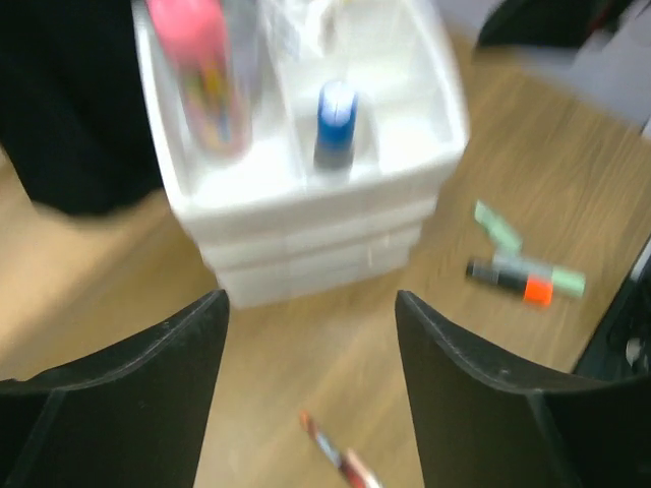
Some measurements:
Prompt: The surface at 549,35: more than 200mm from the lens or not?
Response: Yes

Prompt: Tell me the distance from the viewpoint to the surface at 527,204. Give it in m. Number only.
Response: 0.567

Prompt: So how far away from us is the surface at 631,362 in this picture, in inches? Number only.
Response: 18.6

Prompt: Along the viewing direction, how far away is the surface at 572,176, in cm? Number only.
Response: 59.0

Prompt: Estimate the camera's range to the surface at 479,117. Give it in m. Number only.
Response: 0.633

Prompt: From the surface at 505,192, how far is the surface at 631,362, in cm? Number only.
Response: 26.4

